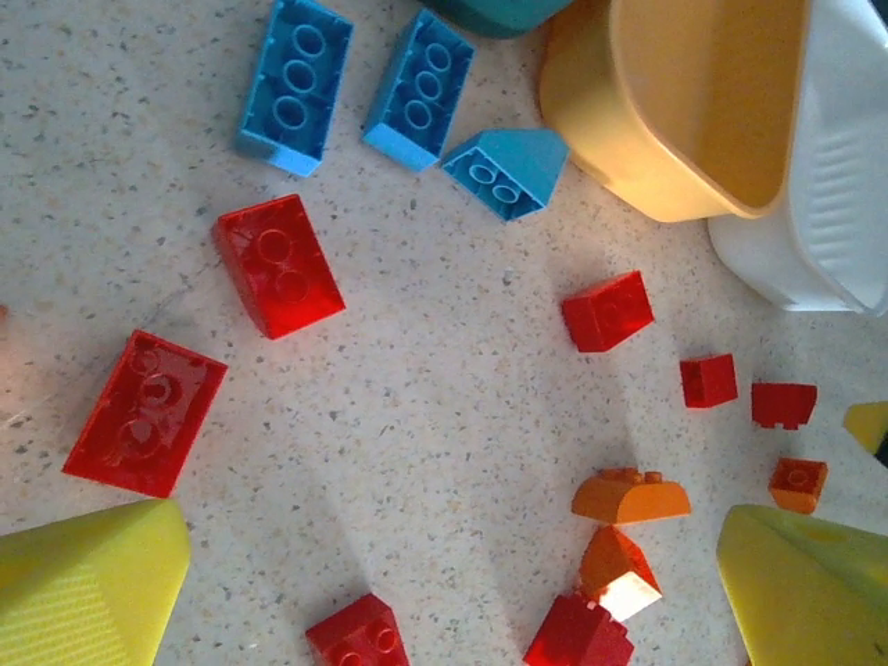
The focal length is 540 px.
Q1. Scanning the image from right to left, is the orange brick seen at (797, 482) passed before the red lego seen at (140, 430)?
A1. yes

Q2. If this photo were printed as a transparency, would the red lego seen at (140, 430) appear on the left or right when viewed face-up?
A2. left

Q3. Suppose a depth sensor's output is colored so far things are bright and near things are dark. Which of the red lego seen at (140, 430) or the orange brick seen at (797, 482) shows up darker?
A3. the red lego

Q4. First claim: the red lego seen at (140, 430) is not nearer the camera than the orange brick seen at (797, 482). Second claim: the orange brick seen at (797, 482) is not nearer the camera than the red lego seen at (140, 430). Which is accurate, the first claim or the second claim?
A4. the second claim

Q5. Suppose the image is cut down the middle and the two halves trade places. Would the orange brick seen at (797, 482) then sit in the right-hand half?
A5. no

